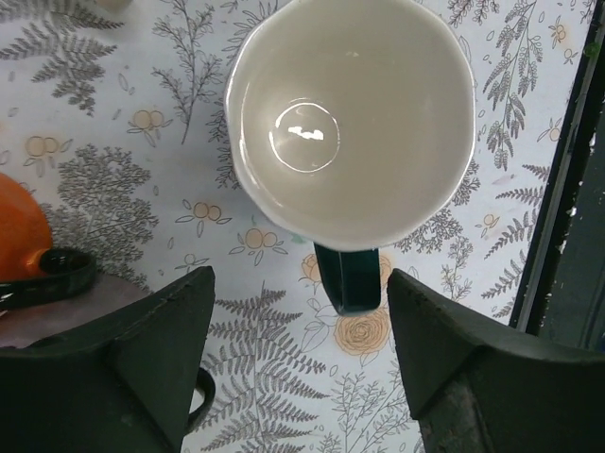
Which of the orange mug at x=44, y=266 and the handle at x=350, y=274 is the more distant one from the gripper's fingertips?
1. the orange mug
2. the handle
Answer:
1
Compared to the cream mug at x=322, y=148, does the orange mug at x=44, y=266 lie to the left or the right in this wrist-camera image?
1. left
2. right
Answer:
1
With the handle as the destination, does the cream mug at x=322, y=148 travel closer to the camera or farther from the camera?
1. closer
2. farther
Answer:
1
